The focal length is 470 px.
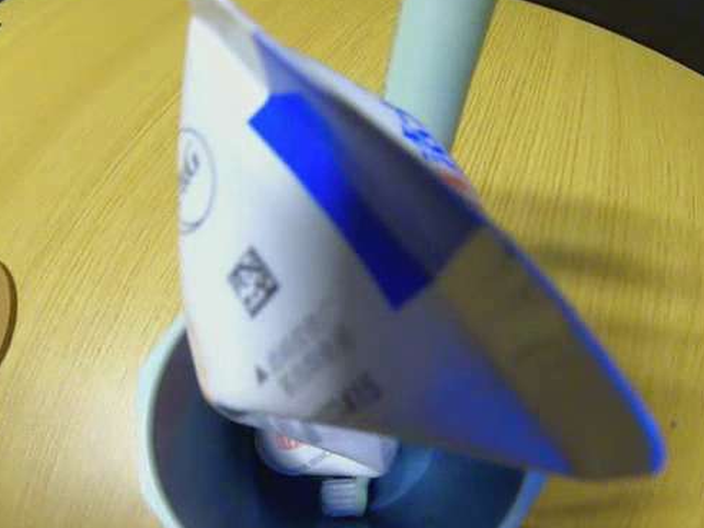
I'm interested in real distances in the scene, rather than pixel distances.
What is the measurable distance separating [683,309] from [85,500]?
29.8 centimetres

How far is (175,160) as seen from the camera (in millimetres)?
221

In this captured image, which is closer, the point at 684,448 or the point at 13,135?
the point at 684,448

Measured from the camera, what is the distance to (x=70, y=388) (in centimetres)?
17.1

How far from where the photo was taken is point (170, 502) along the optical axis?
6.7cm

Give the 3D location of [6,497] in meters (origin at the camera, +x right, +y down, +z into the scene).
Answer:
(-0.172, 0.117, 0.147)

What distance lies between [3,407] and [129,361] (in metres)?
0.081

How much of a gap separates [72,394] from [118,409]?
0.088 ft

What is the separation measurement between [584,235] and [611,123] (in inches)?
3.95

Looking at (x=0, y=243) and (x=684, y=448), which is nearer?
(x=684, y=448)

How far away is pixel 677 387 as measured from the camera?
166 mm

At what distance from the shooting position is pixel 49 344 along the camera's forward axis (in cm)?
18.0

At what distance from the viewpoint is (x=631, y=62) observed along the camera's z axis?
10.49 inches

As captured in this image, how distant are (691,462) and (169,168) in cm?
30.3

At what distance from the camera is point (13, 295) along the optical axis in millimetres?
190

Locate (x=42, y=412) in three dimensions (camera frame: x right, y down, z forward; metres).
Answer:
(-0.145, 0.070, 0.166)

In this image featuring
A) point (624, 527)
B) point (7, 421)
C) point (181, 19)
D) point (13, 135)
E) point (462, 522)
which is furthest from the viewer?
point (181, 19)

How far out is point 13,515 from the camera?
0.469 feet

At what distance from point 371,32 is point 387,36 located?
11 mm

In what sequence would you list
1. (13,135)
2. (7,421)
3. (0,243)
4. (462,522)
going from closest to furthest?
(462,522)
(7,421)
(0,243)
(13,135)

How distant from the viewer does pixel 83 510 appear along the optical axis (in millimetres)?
147

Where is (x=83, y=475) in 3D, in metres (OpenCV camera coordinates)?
(-0.119, 0.098, 0.154)
